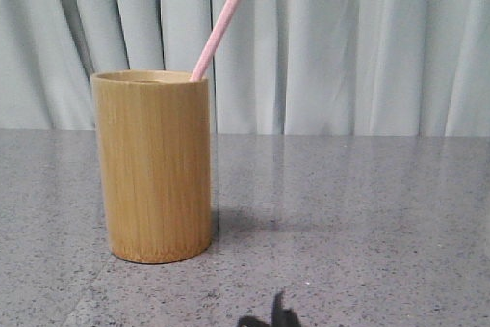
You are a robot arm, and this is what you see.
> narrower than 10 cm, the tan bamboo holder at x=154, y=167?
Yes.
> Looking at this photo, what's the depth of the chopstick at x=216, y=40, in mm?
About 321 mm.
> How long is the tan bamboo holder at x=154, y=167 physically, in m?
About 0.150 m.
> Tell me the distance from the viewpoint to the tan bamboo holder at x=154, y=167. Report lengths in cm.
About 32.5 cm.
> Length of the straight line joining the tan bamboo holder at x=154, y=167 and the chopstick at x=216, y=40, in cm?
About 9.5 cm.
